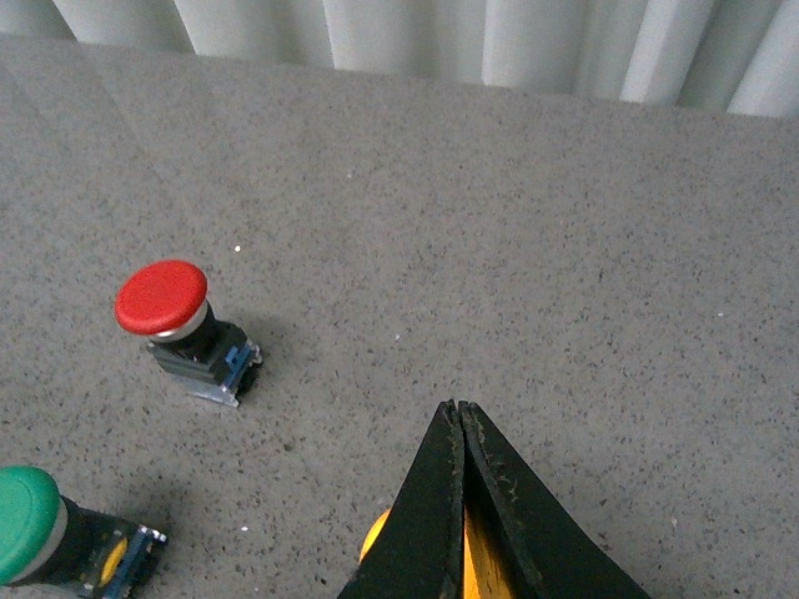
The red button @ (162, 296) and the green button @ (29, 489): distance? Measure in centimetres. 8.2
What does the red button @ (162, 296) measure across? Measure in centimetres. 3.8
Need depth of the red button @ (162, 296) from the camera. Measure in centimetres. 20.8
